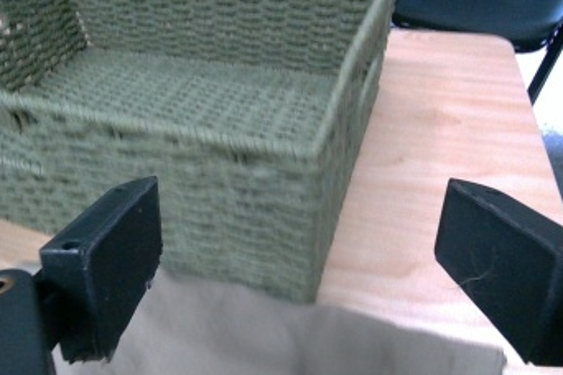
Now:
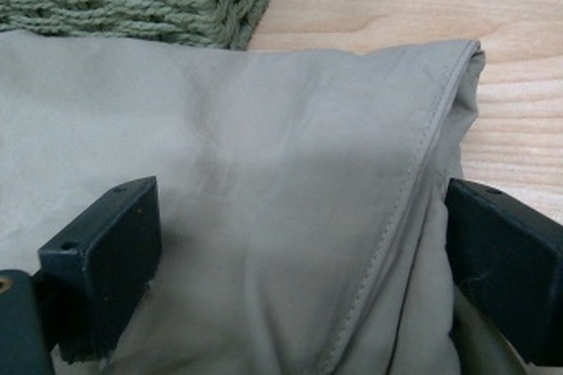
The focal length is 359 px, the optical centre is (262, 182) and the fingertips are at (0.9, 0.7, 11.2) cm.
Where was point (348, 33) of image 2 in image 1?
[397, 278]
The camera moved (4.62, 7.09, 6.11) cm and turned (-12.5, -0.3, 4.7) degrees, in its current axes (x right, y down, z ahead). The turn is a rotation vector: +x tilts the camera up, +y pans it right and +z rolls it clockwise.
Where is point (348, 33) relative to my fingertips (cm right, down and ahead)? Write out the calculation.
Match in image 1: (397, 278)
Lens distortion: small
Without the rotation = (397, 278) rotated by (12.5, 0.3, -4.7) degrees = (399, 187)
Disparity in y = 187 - 33 = 154 px
Pixels from centre = 187 - 182 = 5 px
Depth = (focal length · move down - pixels from centre · move ahead) / disparity = (359 · 7.09 - 5 · 6.11) / 154 = (2545.31 - 30.55) / 154 = 2514.76 / 154 = 16.3 cm
Right of the camera = (x - centre x) · depth / focal length = (348 - 262) · 16.3 / 359 = 3.9 cm
Down from the camera = (y - centre y) · depth / focal length = (33 - 182) · 16.3 / 359 = -6.8 cm
Offset = (right, down, depth) - fingertips = (3.9, -6.8, 16.3) - (0.9, 0.7, 11.2) = (3.0, -7.5, 5.1) cm
Between the fingers? no
